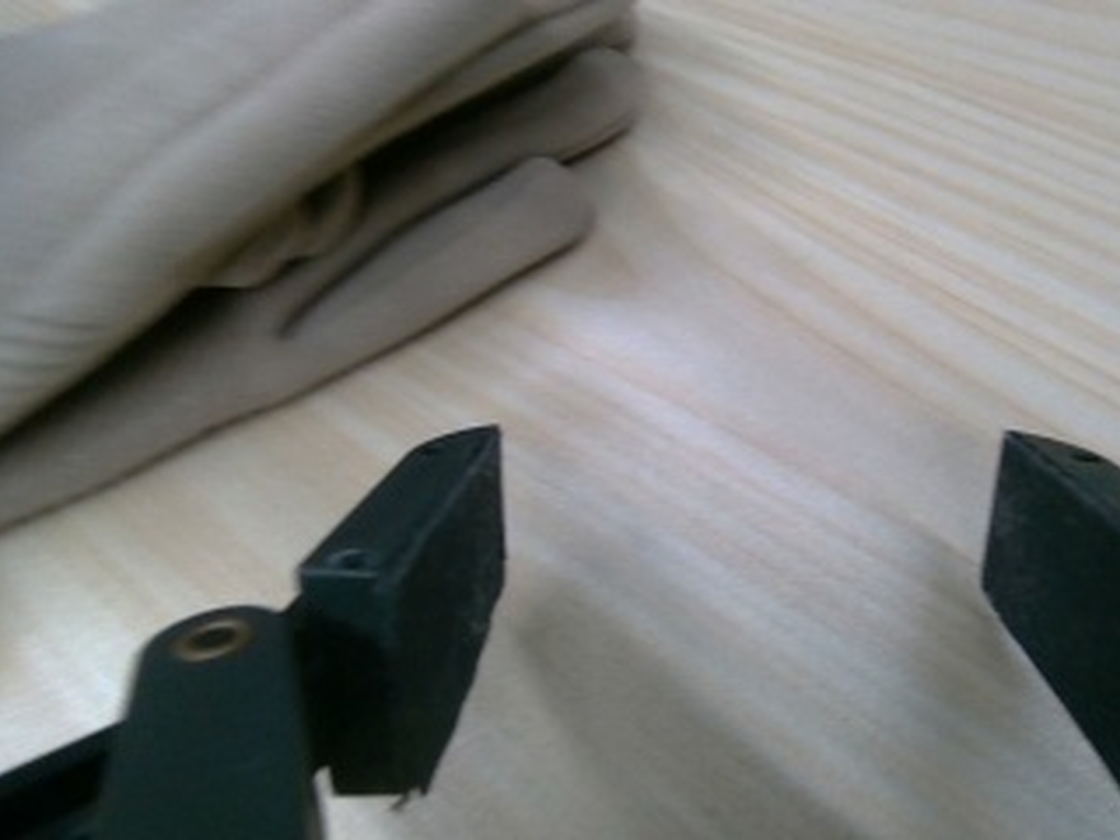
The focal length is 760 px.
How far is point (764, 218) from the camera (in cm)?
14.5
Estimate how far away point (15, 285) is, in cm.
11.0
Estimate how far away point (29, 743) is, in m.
0.107
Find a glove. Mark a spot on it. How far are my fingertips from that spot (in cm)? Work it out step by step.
Where the fingertips would meet: at (730, 478), depth ≈ 11.2 cm
Glove: at (453, 204), depth ≈ 14.3 cm
Ahead = object depth − fingertip depth = 14.3 − 11.2 = 3.1 cm
Right of the fingertips ≈ -5.0 cm
Down from the fingertips ≈ -4.9 cm
Distance = √(ahead² + right² + down²) = √(3.1² + (-5.0)² + (-4.9)²) = 7.7 cm
